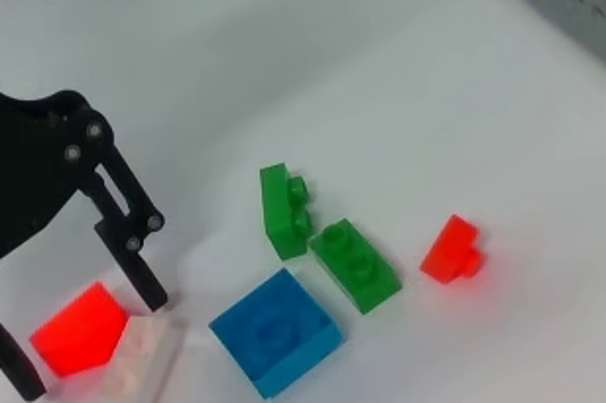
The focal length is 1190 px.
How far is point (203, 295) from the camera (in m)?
0.415
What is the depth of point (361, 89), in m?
0.456
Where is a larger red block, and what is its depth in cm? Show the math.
Location: (79, 329)
Opposite edges: (48, 365), (123, 304)
Apparent size = √((123 - 48)² + (365 - 304)²) = 97 px
Real size ≈ 3.3 cm
Depth = focal length × real size / apparent size = 1190 × 3.3 / 97 = 40.5 cm
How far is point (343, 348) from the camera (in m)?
0.374
